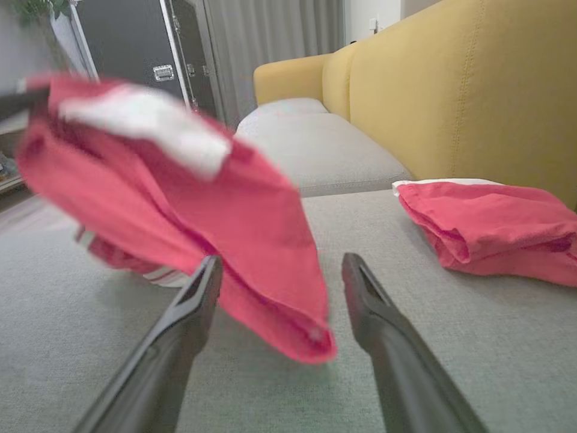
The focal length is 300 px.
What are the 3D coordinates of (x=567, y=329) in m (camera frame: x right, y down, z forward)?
(0.198, 0.079, 0.202)

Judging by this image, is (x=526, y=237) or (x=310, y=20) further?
(x=310, y=20)

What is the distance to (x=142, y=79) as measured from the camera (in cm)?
241.3

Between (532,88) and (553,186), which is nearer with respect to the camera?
(532,88)

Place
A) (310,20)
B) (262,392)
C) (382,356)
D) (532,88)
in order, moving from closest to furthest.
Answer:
1. (382,356)
2. (262,392)
3. (532,88)
4. (310,20)

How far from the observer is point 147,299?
26.5 centimetres

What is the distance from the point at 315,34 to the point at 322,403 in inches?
148.15

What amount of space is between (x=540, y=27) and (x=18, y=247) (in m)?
0.890

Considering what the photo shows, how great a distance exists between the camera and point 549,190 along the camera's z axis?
0.592m

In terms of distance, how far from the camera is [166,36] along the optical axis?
2.298 meters

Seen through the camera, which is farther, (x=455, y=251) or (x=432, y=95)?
(x=432, y=95)

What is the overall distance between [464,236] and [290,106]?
2014 millimetres

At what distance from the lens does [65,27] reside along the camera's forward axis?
3002 mm

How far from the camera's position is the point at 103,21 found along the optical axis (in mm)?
2247

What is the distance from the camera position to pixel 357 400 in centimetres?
17.3

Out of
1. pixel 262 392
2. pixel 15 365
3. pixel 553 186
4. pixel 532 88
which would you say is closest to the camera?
pixel 262 392

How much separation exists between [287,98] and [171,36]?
102.6 cm

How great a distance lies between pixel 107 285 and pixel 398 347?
1.023ft

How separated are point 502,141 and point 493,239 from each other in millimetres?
433

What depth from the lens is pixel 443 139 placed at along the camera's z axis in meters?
0.608

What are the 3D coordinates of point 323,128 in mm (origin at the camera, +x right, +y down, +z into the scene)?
(121, -307, 1075)

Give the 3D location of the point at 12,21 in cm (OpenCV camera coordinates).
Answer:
(-242.0, -172.0, 251.0)

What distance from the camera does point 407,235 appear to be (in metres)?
0.327
